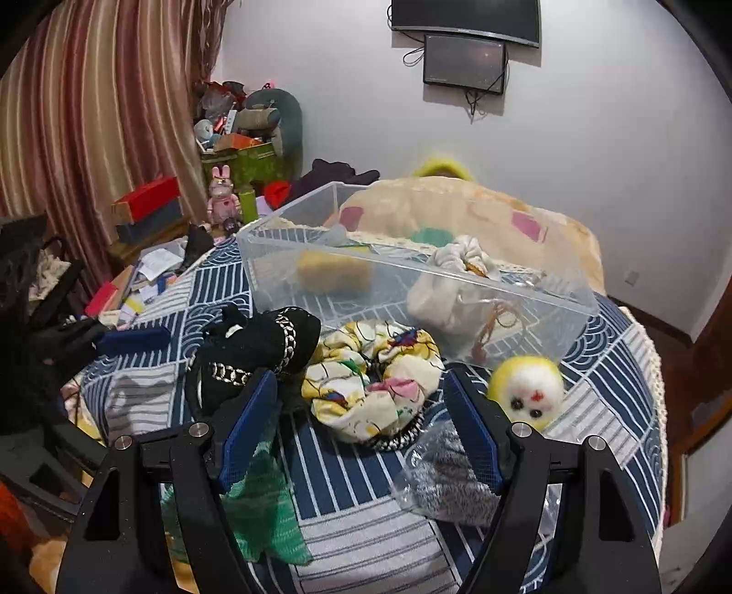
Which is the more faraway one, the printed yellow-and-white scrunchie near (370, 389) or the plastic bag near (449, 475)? The printed yellow-and-white scrunchie.
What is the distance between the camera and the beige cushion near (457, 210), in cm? About 27.7 cm.
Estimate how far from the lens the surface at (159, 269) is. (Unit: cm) About 68.6 cm.
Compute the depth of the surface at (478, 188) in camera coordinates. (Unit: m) About 0.704 m.
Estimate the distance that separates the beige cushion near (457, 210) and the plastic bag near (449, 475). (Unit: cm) About 25.2 cm.
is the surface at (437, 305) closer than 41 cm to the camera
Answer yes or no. Yes.
